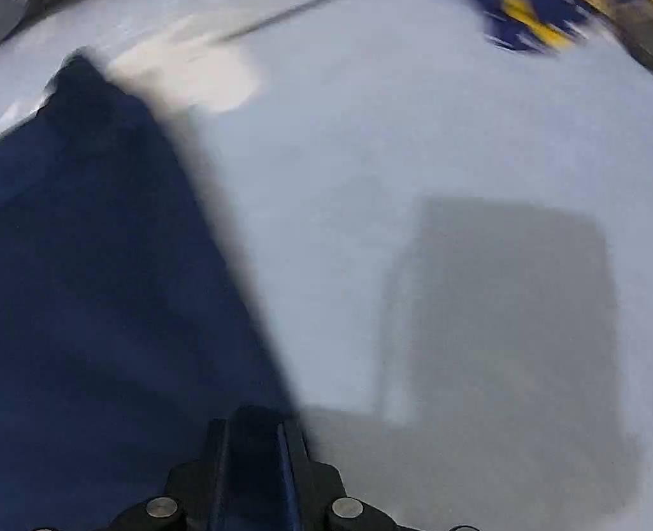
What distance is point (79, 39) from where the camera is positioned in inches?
13.08

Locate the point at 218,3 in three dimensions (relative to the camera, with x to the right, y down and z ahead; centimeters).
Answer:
(-9.1, -26.6, 32.4)

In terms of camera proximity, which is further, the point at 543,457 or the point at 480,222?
the point at 480,222

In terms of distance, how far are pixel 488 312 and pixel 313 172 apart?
0.395 ft

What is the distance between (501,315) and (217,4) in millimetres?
365

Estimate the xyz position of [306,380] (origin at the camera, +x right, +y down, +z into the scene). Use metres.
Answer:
(-0.009, 0.052, 0.176)

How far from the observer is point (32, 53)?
34.2 cm

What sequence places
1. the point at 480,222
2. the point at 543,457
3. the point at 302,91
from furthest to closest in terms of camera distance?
the point at 302,91
the point at 480,222
the point at 543,457

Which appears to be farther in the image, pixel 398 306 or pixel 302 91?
pixel 302 91

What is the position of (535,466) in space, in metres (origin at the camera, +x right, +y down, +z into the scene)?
(0.107, 0.091, 0.157)

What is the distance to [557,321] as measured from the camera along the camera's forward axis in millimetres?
186

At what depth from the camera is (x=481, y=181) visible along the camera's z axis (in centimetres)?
21.9

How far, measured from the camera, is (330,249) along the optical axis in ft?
0.665

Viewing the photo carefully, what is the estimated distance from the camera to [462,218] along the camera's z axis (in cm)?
21.2

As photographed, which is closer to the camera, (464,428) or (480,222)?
(464,428)

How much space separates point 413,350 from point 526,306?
0.224ft

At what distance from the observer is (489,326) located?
189mm

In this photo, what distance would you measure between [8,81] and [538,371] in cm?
56.5

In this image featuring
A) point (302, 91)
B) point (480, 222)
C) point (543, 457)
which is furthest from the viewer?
point (302, 91)

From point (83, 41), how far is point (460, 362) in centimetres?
46.0

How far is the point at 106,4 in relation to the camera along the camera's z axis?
1.217ft

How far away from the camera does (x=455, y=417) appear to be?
0.169 metres

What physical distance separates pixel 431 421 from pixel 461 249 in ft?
0.296
